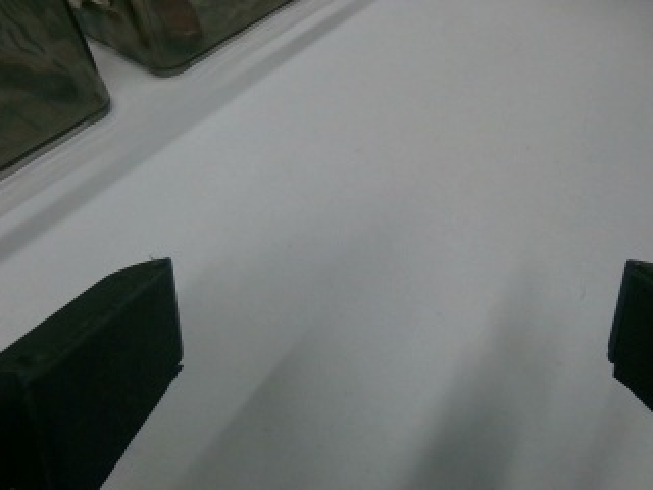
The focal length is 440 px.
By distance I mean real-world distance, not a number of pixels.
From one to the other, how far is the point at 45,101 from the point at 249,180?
3.01 inches

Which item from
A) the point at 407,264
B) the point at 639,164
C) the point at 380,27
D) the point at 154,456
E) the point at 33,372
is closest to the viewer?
the point at 33,372

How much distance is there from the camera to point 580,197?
15.9 centimetres

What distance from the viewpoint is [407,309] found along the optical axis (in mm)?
133

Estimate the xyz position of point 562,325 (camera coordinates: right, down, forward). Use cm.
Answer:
(7.1, 2.4, 12.9)

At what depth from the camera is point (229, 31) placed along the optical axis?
0.687 feet

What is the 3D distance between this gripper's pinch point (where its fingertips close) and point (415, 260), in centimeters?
3.3

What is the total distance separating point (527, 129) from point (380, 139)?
6.3 cm

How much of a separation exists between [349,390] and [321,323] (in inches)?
0.84

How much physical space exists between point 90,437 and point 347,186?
11.7 cm

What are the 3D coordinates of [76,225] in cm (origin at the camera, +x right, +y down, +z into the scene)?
(-8.3, -0.6, 15.2)

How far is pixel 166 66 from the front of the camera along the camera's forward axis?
0.195m

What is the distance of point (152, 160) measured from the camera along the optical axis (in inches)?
6.67

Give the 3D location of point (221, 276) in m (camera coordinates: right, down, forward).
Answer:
(-0.032, 0.010, 0.140)

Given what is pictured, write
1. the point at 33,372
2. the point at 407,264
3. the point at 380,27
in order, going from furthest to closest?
the point at 380,27
the point at 407,264
the point at 33,372

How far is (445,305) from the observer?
13.4cm

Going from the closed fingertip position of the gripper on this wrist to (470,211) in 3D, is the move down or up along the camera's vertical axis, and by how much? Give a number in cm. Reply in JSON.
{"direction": "up", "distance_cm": 1.9}

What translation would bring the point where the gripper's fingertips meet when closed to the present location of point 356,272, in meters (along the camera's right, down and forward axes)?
(-0.007, 0.001, 0.028)

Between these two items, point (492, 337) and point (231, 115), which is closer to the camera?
point (492, 337)

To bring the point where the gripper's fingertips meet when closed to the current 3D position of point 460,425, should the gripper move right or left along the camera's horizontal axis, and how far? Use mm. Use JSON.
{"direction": "right", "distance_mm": 18}

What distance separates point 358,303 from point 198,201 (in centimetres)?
6.8

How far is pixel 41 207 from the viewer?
0.157m

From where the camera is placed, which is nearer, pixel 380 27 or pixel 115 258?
pixel 115 258

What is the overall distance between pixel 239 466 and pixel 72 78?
0.480 ft

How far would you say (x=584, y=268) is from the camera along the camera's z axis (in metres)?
0.141

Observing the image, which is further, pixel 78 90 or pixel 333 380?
pixel 78 90

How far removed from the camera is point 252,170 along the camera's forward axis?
0.167 m
